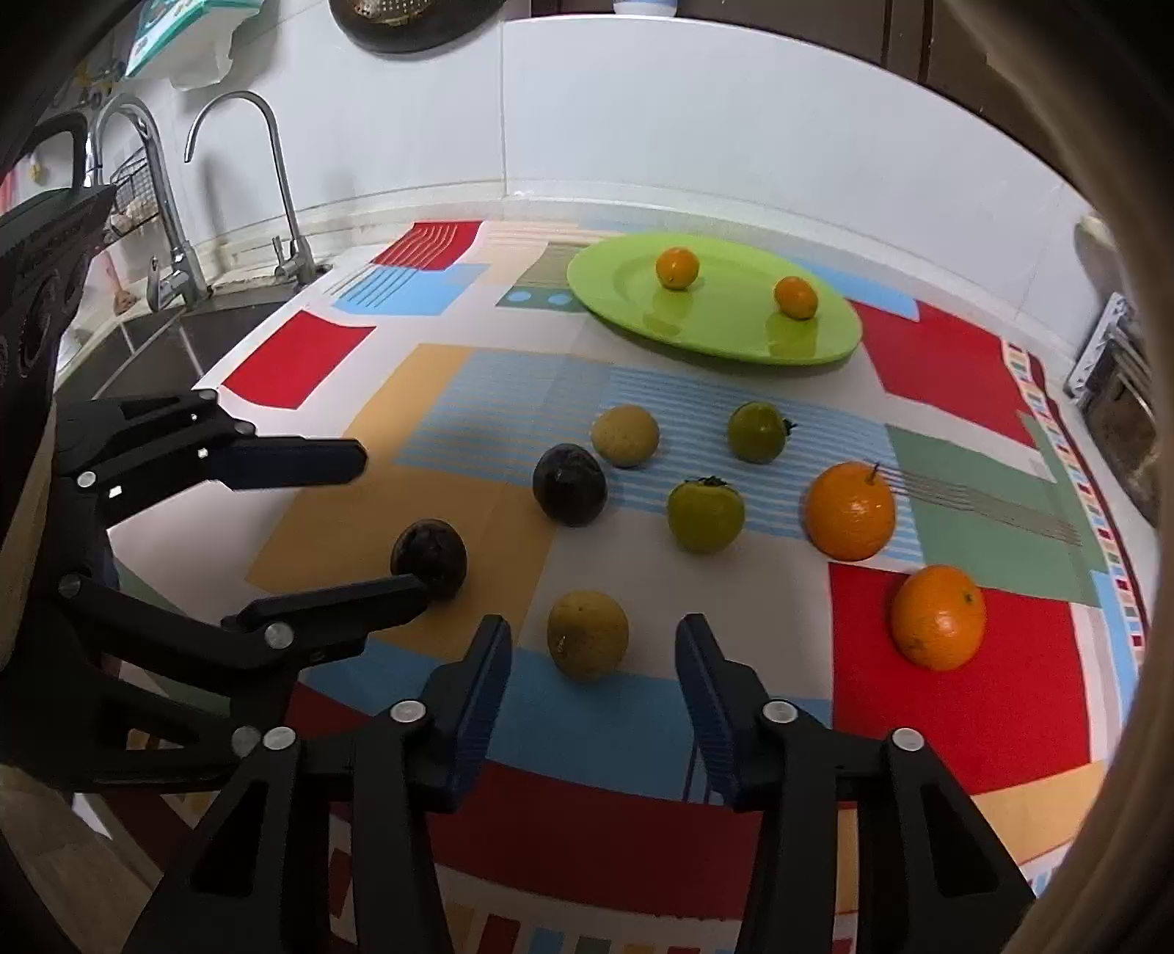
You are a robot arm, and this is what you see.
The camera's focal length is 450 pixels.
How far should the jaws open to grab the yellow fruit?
About 2.4 cm, judging by the image.

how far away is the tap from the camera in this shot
Close to 32.4 cm.

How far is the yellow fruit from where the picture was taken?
Around 12.5 cm.

